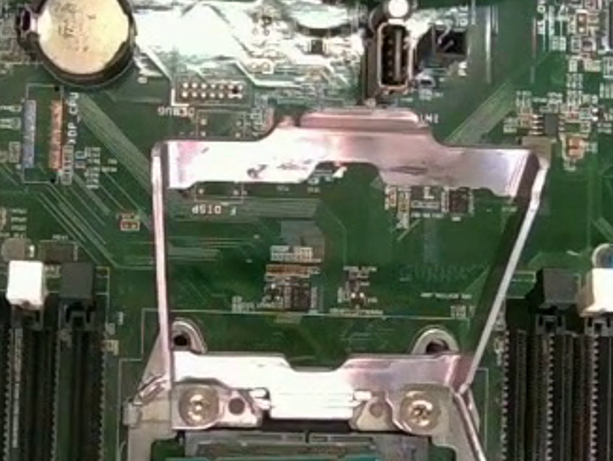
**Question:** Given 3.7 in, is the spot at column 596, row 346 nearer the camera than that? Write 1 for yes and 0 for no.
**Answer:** 0

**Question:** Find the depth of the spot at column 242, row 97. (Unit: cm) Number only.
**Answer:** 16.5

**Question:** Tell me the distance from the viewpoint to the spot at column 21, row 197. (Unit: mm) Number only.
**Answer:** 158

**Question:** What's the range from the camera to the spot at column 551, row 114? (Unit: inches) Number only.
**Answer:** 6.8

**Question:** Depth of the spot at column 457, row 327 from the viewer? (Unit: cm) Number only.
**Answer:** 16.8

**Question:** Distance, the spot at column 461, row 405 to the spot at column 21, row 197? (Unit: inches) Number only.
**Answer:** 4.1

